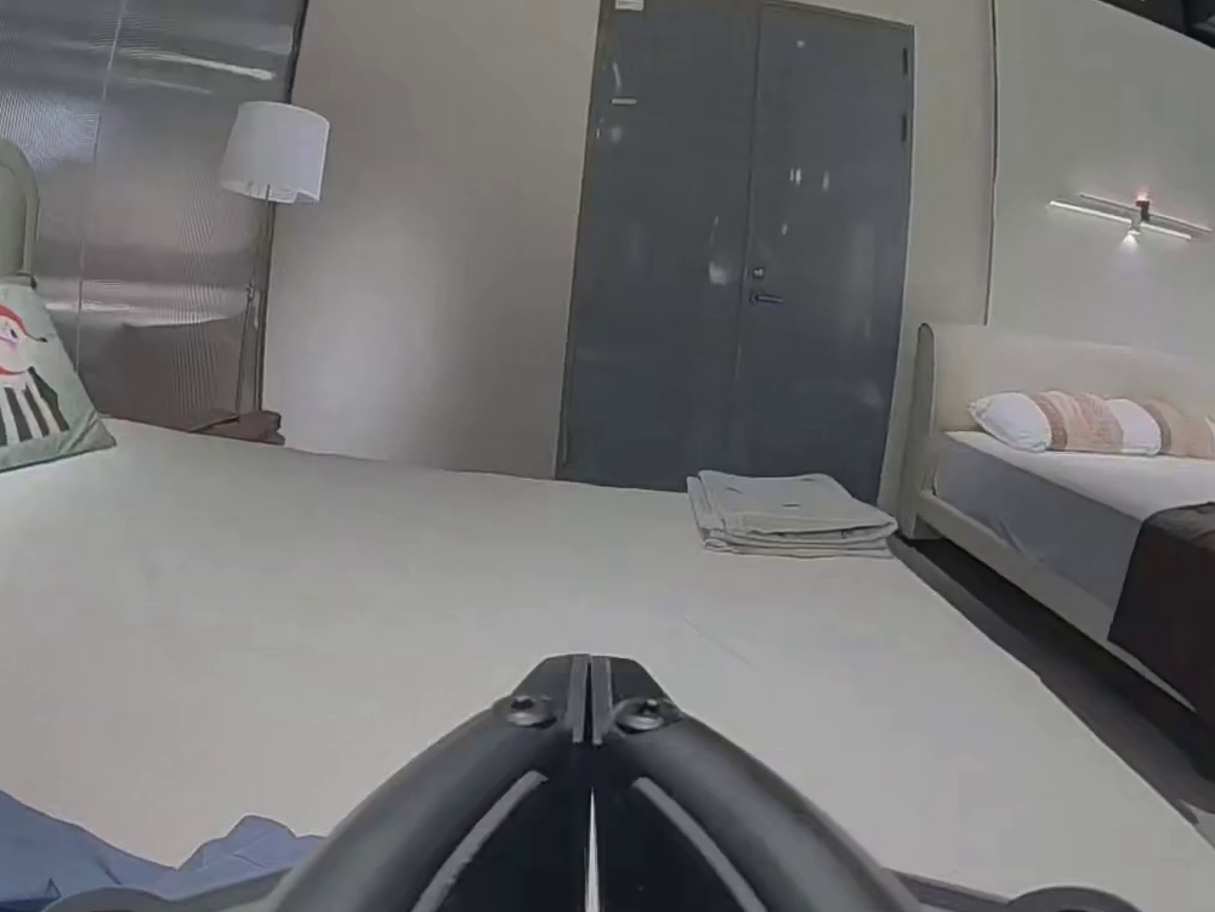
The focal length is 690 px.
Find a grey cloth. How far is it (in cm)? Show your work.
Position in the image: (806, 514)
Edge pixels: (694, 512), (890, 517)
Size in pixels = √((890 − 694)² + (517 − 512)²) = 196 px
Physical size ≈ 31.5 cm
Depth = focal length × physical size / size in pixels = 690 × 31.5 / 196 = 110.9 cm
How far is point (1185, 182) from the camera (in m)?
2.79
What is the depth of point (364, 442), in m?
2.88
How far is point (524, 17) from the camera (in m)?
2.78
